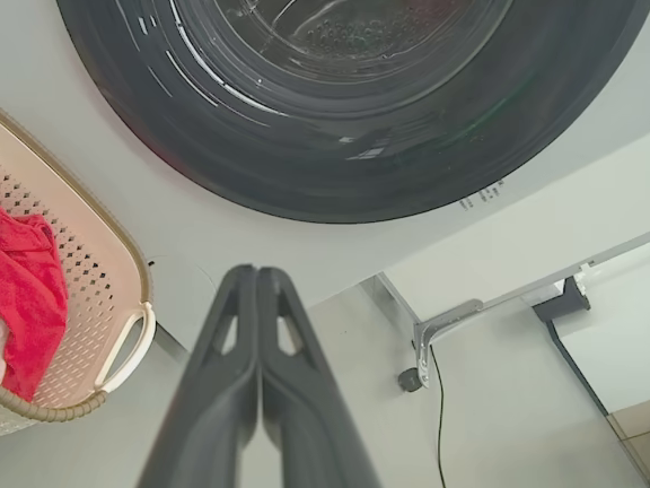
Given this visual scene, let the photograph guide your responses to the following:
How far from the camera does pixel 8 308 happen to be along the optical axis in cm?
46.1

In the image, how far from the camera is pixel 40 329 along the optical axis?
1.549ft

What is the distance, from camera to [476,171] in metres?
0.43

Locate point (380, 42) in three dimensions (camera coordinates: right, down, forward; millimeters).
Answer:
(45, -160, 436)

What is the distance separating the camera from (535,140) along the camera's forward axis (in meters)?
0.41

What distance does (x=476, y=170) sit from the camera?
428mm

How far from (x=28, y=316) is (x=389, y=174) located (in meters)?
0.34

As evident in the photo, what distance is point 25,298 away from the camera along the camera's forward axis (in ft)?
1.54

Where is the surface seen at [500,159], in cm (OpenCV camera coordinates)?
(12.7, -6.2, 42.2)

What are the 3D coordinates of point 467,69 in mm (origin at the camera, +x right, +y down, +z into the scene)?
(106, -130, 418)

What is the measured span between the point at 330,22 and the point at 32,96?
0.29m

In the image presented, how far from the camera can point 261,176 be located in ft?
1.49

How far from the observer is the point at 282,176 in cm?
45.3

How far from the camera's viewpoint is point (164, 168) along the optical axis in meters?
0.53
